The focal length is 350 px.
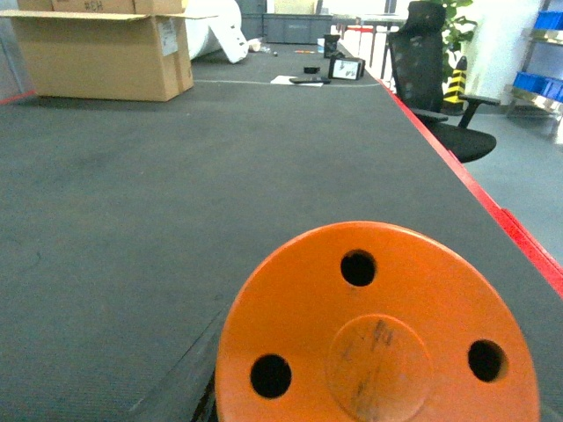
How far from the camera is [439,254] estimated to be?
0.235 feet

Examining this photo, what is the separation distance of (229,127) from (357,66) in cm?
83.7

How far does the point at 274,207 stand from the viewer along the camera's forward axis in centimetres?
57.8

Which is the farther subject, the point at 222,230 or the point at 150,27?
the point at 150,27

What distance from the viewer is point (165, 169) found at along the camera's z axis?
0.706m

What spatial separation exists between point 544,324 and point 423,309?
0.409 metres

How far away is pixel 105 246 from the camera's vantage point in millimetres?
477

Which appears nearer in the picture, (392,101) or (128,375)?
(128,375)

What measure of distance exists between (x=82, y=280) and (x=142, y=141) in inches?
19.53

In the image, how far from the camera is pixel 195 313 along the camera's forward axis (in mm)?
379

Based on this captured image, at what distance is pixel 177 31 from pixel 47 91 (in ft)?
1.566

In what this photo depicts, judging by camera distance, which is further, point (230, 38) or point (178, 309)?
point (230, 38)

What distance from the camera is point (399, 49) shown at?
1.930 meters

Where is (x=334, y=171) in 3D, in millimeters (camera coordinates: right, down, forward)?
(96, -95, 713)

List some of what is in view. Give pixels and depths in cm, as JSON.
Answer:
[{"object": "round bright-orange plastic cap", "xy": [378, 329], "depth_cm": 7.1}]

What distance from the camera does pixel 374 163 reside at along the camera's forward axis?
76.0cm

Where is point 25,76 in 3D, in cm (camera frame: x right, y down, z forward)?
(-93.2, -50.9, 125.8)

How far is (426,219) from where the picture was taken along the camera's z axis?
561 millimetres
